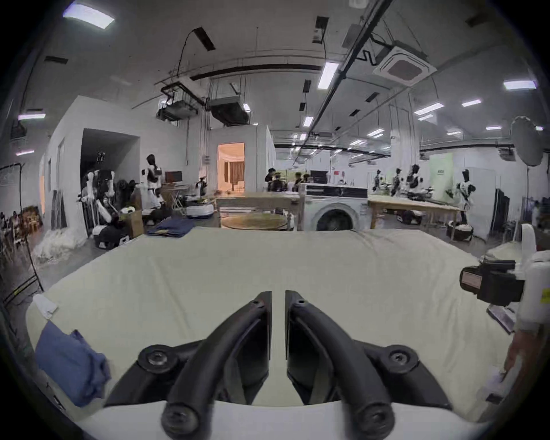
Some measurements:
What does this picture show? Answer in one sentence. A black two-fingered gripper reaches over a table with a pale cover in a large indoor workspace, with a folded blue cloth at the left and a washing machine and several robots in the background.
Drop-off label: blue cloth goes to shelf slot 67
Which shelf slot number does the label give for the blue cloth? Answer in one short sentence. The label gives shelf slot 67.
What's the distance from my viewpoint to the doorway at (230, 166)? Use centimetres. 655 centimeters.
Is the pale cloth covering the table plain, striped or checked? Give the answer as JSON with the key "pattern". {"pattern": "plain"}
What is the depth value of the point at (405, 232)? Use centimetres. 90 centimeters.
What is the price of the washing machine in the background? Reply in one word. Unknown
